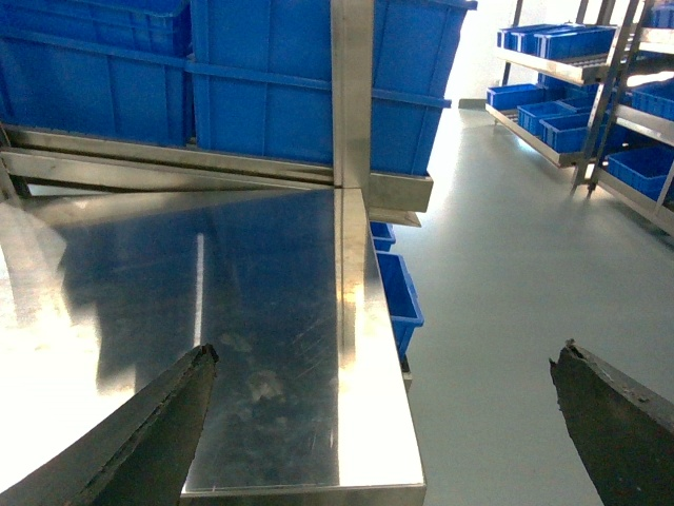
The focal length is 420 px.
Operator: Compute the norm of the vector from the surface at (293, 324) to the surface at (74, 412).
1: 203 mm
2: 285 mm
3: 145 mm
Robot: 1
Operator: the surface at (293, 324) vs the surface at (600, 395), which is further away
1: the surface at (293, 324)
2: the surface at (600, 395)
Robot: 1
Operator: Could you estimate how far the surface at (255, 334) is from the camera?
1: 1026 mm
2: 1595 mm
3: 425 mm
4: 660 mm
Robot: 3
Operator: Distance of the surface at (340, 115) from the lens?
1: 697 mm
2: 389 mm
3: 217 mm
Robot: 1
Operator: What's the distance to the surface at (560, 388) from the camera position?
1: 96 mm
2: 194 mm
Robot: 1
Operator: At what distance from the camera does the surface at (240, 146) appear?
1: 1193 mm
2: 806 mm
Robot: 2
